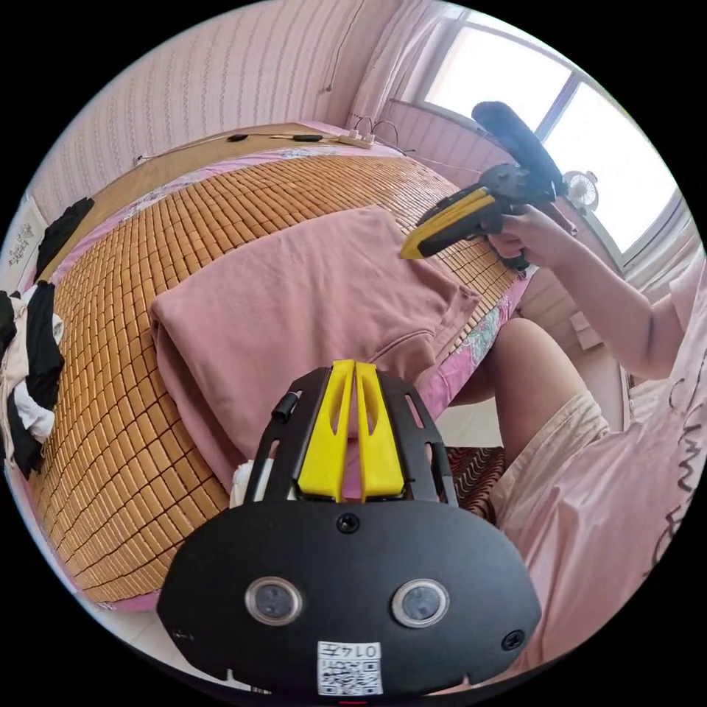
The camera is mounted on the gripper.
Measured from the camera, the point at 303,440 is 2.9 inches away.
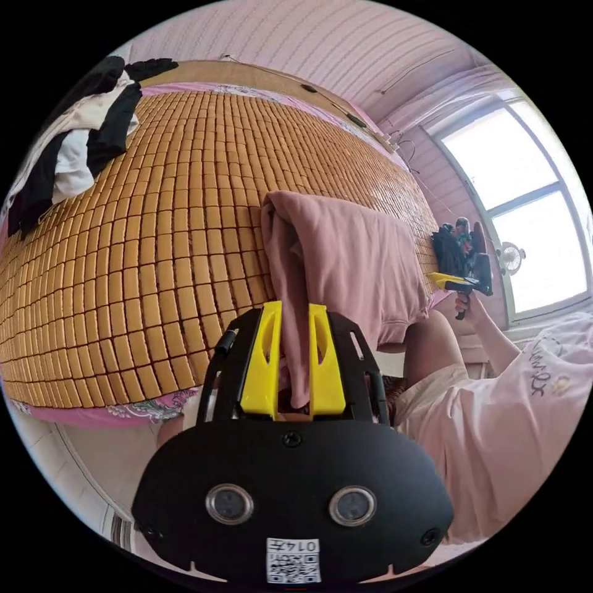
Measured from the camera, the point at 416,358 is 16.8 inches away.
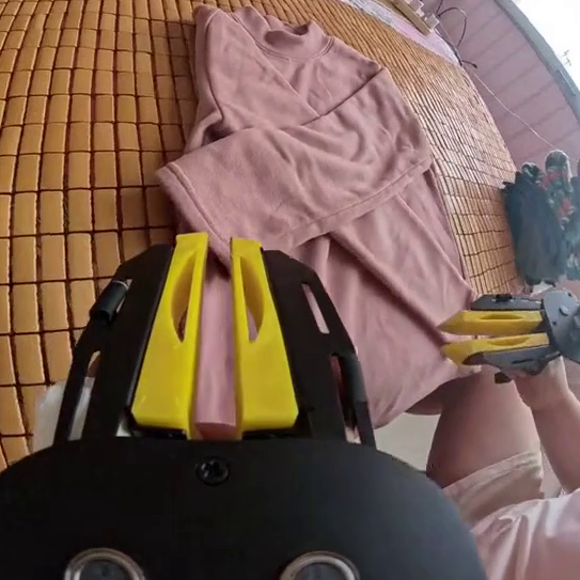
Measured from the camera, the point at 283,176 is 11.3 inches away.
